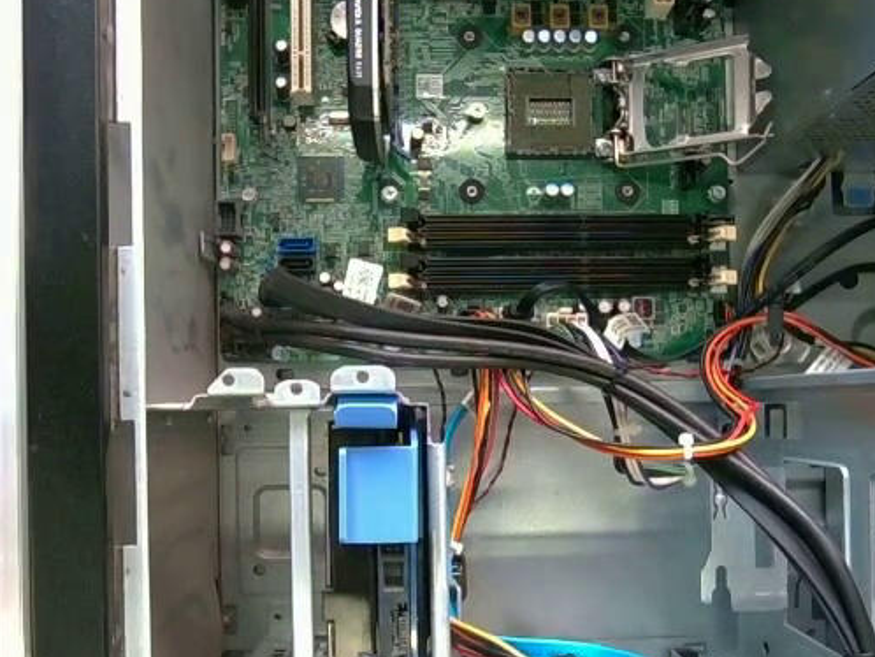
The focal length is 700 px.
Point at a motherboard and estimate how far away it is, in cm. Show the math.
Pixel: (426, 158)
Endpoints: (220, 165), (728, 165)
Size in the image = 728 - 220 = 508 px
True size ≈ 24.3 cm
Depth = focal length * true size / size in the image = 700 * 24.3 / 508 = 33.5 cm
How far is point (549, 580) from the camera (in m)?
0.348
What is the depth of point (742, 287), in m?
0.327
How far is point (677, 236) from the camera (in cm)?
32.8
